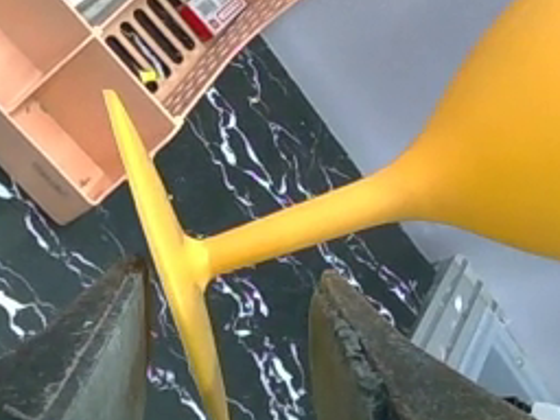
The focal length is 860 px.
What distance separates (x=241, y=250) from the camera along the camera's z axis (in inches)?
6.56

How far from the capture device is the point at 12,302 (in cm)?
54.0

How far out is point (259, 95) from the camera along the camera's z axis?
2.595 feet

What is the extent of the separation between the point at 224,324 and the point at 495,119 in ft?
1.686

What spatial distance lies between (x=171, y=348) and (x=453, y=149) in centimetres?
47.6

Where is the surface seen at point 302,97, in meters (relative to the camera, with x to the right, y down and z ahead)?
(0.022, -0.110, 0.835)

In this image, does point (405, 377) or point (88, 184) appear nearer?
point (405, 377)

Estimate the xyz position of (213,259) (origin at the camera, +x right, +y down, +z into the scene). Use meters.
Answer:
(-0.013, 0.009, 0.166)

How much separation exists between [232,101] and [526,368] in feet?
1.476

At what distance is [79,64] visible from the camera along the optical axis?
567 mm

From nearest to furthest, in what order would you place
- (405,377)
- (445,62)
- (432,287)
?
(405,377)
(445,62)
(432,287)

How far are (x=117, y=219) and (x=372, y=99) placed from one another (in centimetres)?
34.1

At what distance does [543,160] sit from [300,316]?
575mm

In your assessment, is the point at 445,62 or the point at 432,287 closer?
the point at 445,62

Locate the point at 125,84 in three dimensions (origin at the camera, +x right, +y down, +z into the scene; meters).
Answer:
(-0.103, -0.084, 0.564)

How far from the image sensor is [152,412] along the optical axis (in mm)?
587

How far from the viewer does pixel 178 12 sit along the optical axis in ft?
2.394

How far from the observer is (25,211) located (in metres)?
0.569

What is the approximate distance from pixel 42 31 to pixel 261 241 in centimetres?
44.1

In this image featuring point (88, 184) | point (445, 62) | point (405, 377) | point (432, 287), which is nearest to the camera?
point (405, 377)

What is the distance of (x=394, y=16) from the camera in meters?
0.819

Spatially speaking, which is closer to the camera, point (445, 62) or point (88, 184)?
point (88, 184)

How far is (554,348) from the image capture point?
95.0 centimetres
